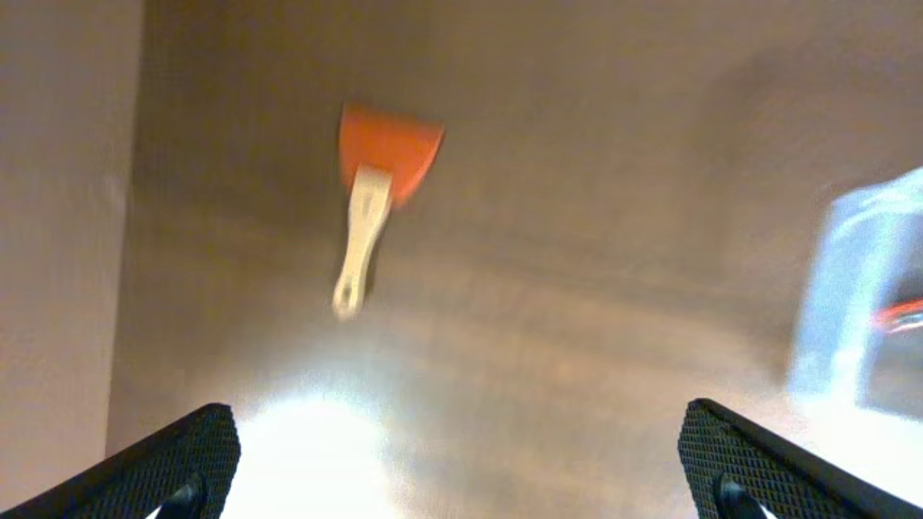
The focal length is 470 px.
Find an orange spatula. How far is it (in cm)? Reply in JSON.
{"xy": [390, 144], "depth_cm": 42.1}
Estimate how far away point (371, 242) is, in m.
0.432
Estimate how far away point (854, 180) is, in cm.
34.3
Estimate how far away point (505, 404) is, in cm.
42.2
